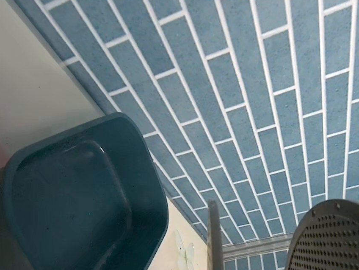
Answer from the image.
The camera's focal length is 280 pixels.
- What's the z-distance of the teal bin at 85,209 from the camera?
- approx. 14.3in
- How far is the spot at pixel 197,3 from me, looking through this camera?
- approx. 15.7in
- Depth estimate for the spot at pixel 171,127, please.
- approx. 21.0in
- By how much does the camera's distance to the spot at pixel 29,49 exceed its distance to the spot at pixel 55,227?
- approx. 2.7in
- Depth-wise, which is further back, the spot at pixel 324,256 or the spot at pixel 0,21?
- the spot at pixel 0,21
